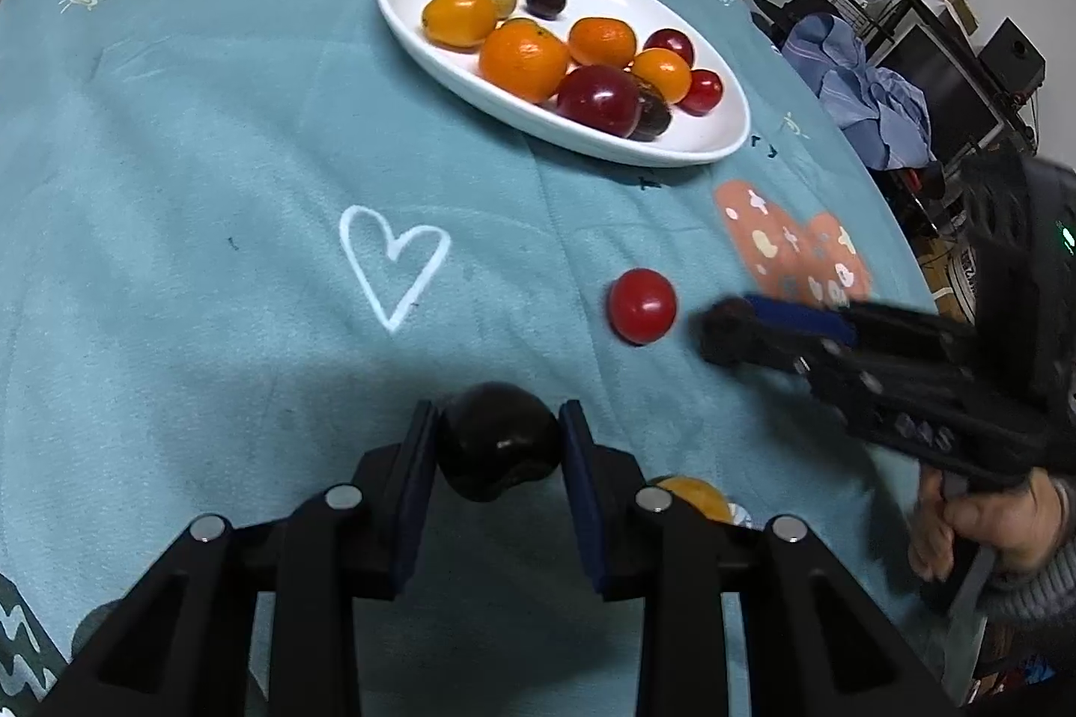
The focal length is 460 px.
Operator: Can you tell how far the dark wrinkled fruit at (498, 439) is from the camera?
Robot: 4.0 in.
Operator: Edge to edge, how wide is the red fruit at (644, 304)?
Robot: 1.1 in.
Operator: Length of the straight line joining the orange fruit at (660, 67) and the red fruit at (644, 304)?
Robot: 6.5 in.
Operator: What's the distance to the orange fruit at (660, 67) from the camera position?
Robot: 9.6 in.
